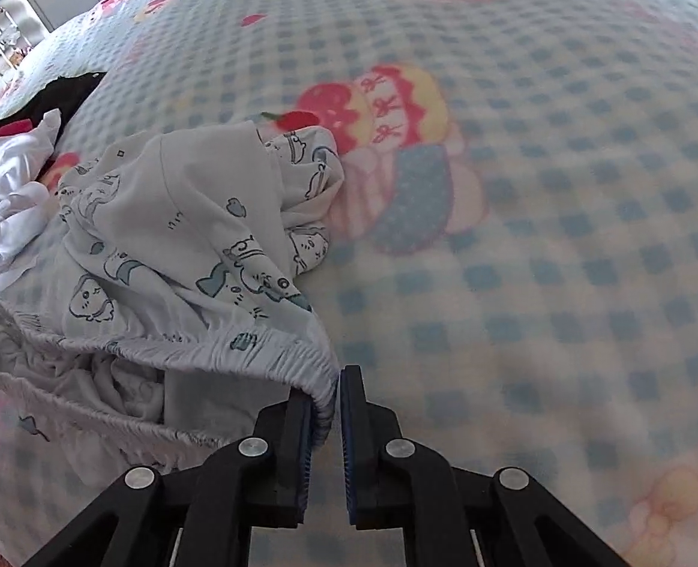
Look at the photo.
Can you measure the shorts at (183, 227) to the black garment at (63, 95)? ~59.6 centimeters
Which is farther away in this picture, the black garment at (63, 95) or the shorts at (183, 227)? the black garment
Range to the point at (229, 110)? ~28.9 centimeters
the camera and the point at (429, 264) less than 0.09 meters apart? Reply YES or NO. NO
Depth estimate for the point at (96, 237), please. ~14.3 centimeters
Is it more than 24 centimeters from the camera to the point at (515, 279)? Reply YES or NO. NO
